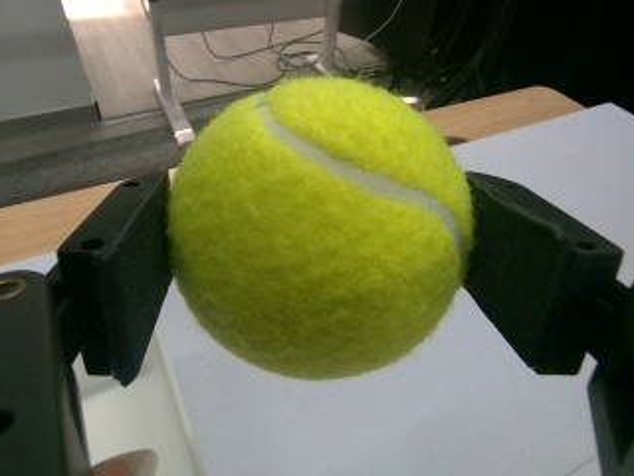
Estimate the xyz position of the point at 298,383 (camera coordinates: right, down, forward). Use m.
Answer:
(-0.013, 0.097, 0.285)

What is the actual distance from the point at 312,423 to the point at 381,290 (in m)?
0.227

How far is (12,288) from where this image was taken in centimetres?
6.9

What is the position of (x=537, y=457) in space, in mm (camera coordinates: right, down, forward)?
(135, 134, 272)

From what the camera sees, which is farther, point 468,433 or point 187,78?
point 187,78

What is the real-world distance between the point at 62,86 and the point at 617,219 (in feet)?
5.606

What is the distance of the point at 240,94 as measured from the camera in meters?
1.914

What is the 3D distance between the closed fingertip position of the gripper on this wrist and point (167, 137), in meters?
1.656

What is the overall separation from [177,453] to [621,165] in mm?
548

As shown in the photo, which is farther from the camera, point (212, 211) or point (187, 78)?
point (187, 78)

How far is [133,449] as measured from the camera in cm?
24.7

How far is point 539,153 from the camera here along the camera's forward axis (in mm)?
514

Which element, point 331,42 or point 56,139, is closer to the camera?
point 56,139

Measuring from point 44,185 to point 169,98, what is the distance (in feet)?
2.009

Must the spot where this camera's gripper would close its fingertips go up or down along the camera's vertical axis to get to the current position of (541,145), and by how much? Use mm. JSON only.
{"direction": "up", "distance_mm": 105}

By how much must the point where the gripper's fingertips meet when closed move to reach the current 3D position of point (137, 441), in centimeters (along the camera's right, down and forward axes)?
(-10.5, 12.7, 14.2)

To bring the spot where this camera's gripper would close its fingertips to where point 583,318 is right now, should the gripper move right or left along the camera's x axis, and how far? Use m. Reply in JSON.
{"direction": "right", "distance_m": 0.051}

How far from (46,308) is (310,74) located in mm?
2197

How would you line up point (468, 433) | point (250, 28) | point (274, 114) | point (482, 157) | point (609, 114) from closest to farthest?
point (274, 114) < point (468, 433) < point (482, 157) < point (609, 114) < point (250, 28)

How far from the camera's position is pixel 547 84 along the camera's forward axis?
4.834ft

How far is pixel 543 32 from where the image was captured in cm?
142.9

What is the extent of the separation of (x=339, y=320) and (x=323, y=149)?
0.027m

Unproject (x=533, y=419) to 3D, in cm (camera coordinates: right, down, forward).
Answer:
(14.0, 11.8, 28.8)

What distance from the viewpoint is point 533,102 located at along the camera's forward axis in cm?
65.4

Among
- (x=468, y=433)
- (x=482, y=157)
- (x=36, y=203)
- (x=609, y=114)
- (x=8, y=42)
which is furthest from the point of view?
(x=8, y=42)

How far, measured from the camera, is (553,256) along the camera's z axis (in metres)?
0.078

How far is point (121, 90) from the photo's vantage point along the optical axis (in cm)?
182.4
